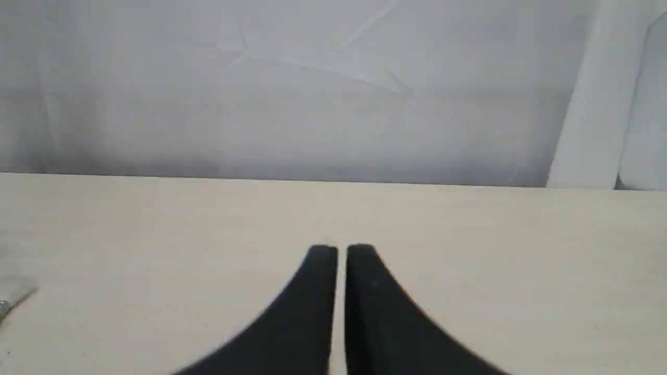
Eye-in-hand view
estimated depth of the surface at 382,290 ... 9.1cm.
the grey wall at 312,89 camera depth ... 69.2cm.
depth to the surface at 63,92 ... 70.9cm.
